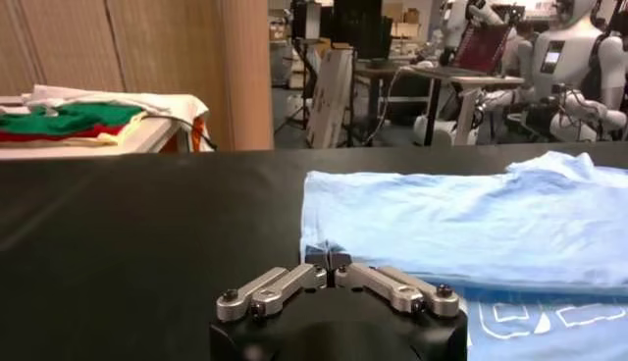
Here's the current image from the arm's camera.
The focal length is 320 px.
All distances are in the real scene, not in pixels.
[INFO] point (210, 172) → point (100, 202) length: 142 millimeters
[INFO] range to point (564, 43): 1612 millimeters
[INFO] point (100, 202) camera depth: 388 millimeters
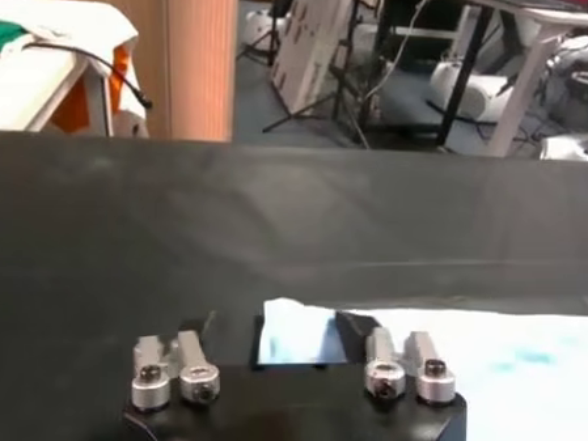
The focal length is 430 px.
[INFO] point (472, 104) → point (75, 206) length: 2689 millimeters
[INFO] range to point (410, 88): 3163 millimeters
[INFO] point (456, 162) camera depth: 416 millimeters
